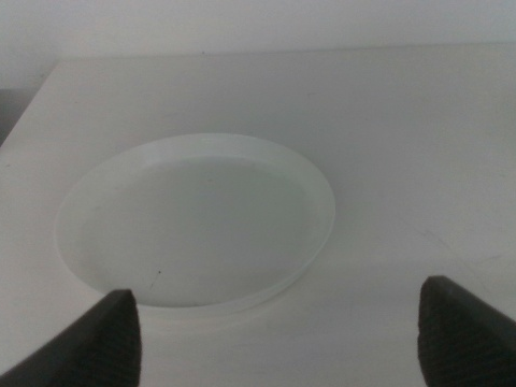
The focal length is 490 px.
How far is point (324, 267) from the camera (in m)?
0.31
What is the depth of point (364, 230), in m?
0.34
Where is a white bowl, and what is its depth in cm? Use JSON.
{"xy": [197, 218], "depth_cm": 34.8}
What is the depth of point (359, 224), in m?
0.34
